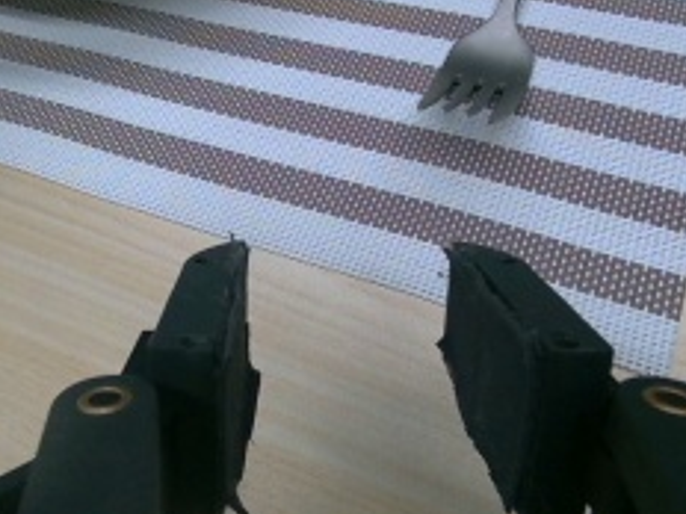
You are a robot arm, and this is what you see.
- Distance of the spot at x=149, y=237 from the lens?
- 0.168 m
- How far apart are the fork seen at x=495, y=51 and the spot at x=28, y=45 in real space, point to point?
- 0.152 m
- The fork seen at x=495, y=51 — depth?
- 0.184 m
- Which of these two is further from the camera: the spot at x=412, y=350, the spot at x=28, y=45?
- The spot at x=28, y=45
